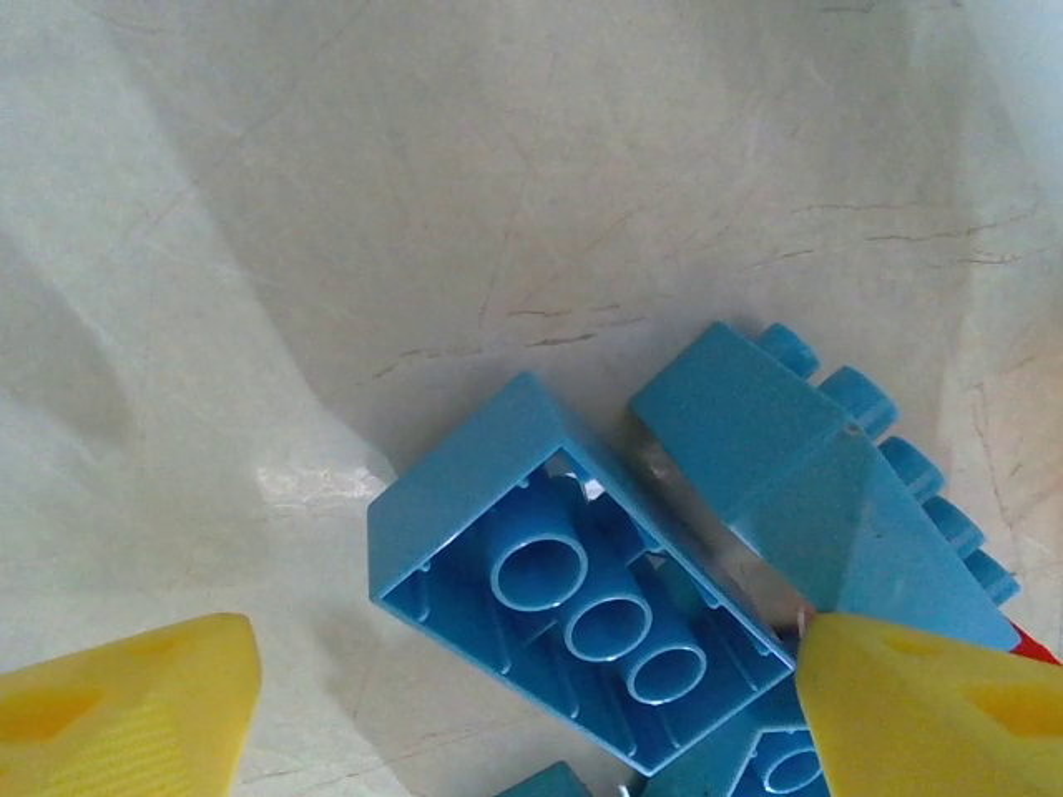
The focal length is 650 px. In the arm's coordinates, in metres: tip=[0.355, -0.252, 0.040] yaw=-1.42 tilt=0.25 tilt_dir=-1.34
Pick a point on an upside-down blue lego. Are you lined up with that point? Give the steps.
Upside-down blue lego: at (583, 606)
Where the gripper would land: (527, 647)
Gap right in the image ≈ 0.007 m
Gap up in the image ≈ 0.008 m
Image right, in the arm's axes = (cos(yaw), sin(yaw)) = (cos(-1.42), sin(-1.42)) = (0.150, -0.989)
Image up, in the arm's axes = (-sin(yaw), cos(yaw)) = (0.989, 0.150)
Move = gap right · image right + gap up · image up = 0.007 · (0.150, -0.989) + 0.008 · (0.989, 0.150) = (0.009, -0.006) m
New position = tip + move = (0.355, -0.252) + (0.009, -0.006) = (0.364, -0.258) m
Length of the move = √(0.009² + (-0.006)²) = 0.011 m
Lined up (within 0.02 m)? 0.011 < 0.02, so yes
